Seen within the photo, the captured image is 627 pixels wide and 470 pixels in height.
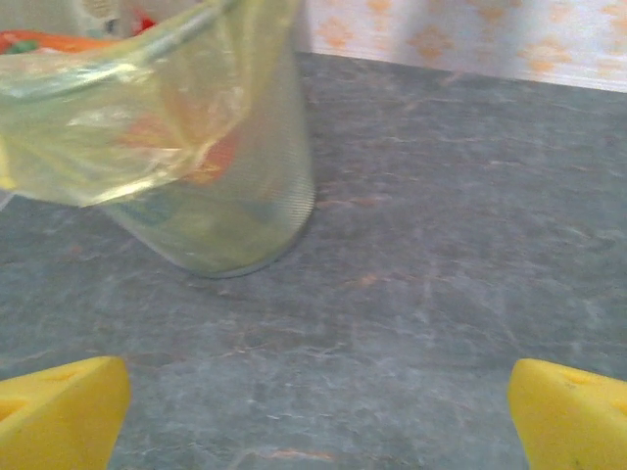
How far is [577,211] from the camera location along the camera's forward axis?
1.316 ft

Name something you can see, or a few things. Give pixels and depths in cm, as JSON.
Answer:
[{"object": "bin", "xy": [211, 187], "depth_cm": 28.6}]

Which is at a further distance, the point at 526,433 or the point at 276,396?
the point at 276,396

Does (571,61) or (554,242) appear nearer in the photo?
(554,242)

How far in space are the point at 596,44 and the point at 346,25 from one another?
1.033ft

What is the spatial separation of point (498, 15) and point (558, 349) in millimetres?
386

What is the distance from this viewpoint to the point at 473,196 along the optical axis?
43.2 cm

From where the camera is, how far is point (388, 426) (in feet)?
1.082

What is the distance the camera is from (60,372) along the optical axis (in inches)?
3.18

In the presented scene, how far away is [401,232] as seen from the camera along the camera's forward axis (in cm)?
42.4

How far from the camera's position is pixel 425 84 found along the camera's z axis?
535 millimetres

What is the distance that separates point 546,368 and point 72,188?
0.266m

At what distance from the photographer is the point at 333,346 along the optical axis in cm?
37.3

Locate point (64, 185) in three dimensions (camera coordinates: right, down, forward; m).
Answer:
(-0.160, -0.029, 0.240)

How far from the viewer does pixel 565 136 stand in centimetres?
45.1

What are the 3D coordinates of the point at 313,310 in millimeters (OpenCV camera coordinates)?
(-5, 81, 395)

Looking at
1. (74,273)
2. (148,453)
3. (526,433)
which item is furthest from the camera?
(74,273)

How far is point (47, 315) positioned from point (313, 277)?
0.320m
